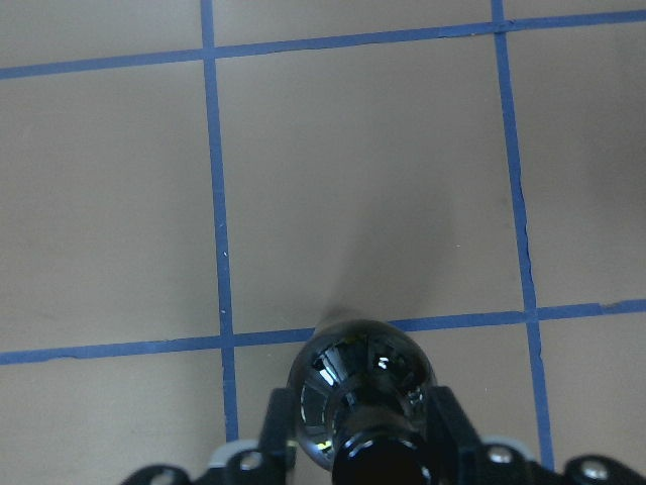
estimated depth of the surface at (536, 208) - 0.378 m.
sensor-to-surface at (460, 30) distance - 0.391 m.
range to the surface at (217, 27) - 0.398 m.
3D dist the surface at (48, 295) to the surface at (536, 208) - 0.404 m.
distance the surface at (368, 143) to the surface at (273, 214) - 0.098 m.
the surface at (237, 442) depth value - 0.368 m.
